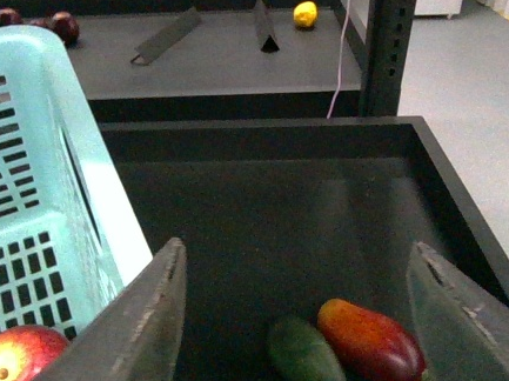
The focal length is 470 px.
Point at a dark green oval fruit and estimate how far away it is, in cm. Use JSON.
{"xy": [306, 358], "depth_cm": 47.7}
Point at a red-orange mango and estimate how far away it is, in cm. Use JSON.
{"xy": [372, 341], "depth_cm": 48.3}
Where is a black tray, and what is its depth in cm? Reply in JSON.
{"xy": [443, 182], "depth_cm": 65.2}
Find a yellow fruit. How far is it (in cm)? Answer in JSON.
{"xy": [303, 14], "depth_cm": 118.8}
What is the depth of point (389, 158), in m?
0.814
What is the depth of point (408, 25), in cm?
70.5
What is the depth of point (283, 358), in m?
0.483
